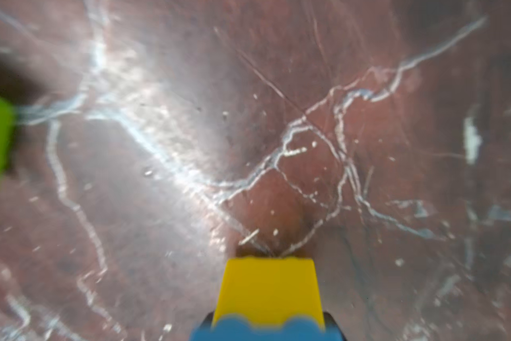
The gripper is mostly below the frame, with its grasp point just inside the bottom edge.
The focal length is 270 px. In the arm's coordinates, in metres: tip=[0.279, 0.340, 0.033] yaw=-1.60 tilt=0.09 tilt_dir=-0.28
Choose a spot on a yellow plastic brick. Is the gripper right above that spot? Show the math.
Yellow plastic brick: at (264, 294)
Spot straight below the gripper: (268, 289)
Offset right in the picture: about -0.001 m
Offset up in the picture: about 0.017 m
Picture right, in the arm's axes = (cos(yaw), sin(yaw)) = (cos(-1.60), sin(-1.60)) = (-0.029, -1.000)
Picture up, in the arm's axes = (-sin(yaw), cos(yaw)) = (1.000, -0.029)
Move = offset right * picture right + offset up * picture up = -0.001 * (-0.029, -1.000) + 0.017 * (1.000, -0.029) = (0.017, 0.001) m
Target = tip + move = (0.279, 0.340) + (0.017, 0.001) = (0.296, 0.341) m
Length of the move = sqrt(0.017^2 + 0.001^2) = 0.017 m
Lined up (within 0.02 m)? 0.017 < 0.02, so yes
